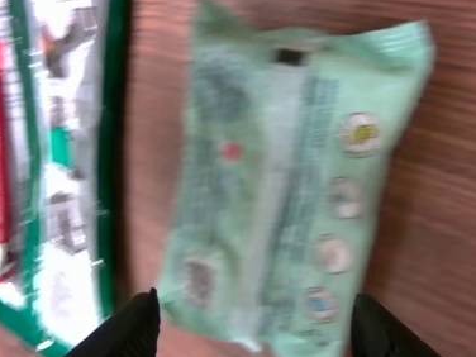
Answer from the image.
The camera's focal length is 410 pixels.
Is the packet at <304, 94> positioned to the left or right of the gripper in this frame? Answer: right
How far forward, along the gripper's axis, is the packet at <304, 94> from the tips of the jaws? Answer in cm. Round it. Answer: 5 cm
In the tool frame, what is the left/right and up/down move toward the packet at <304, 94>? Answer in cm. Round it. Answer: right: 1 cm and up: 4 cm
